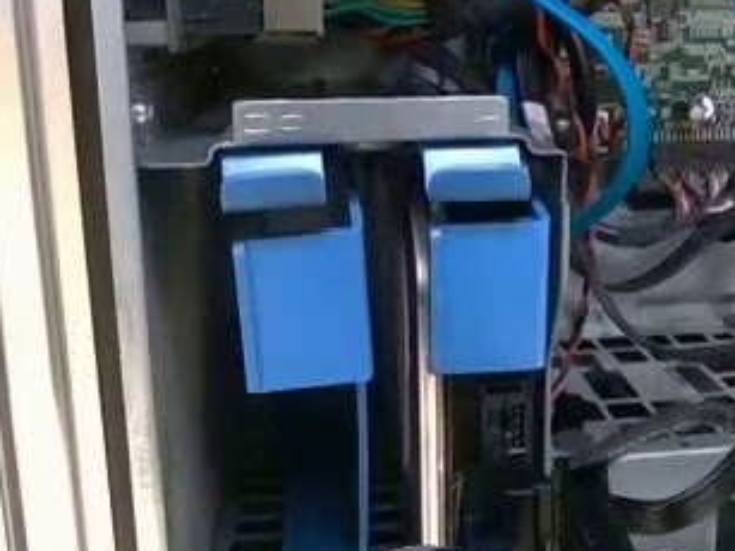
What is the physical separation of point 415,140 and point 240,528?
134 millimetres

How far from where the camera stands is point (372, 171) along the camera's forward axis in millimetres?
166

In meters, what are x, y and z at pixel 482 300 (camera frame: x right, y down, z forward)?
(0.019, 0.004, 0.159)

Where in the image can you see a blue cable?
(611, 58)

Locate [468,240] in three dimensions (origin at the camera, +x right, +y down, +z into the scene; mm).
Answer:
(17, -6, 157)

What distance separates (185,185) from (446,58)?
0.100 m

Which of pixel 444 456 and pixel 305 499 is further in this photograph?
pixel 305 499

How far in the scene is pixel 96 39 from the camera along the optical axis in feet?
0.438

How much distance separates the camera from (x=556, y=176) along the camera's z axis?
6.18 inches

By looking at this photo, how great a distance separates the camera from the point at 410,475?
18.4 cm

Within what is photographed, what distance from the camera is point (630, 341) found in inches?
11.84

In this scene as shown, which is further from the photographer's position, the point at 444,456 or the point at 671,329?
the point at 671,329

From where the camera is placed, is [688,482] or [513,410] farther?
[688,482]

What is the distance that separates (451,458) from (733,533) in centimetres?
10.9

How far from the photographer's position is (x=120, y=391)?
147mm

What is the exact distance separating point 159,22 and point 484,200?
60 millimetres

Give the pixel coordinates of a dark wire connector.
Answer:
[547,513]

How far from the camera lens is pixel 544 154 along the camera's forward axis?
0.509ft

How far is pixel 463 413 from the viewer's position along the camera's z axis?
6.70 inches

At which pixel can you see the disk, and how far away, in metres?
(410, 348), 0.171 metres
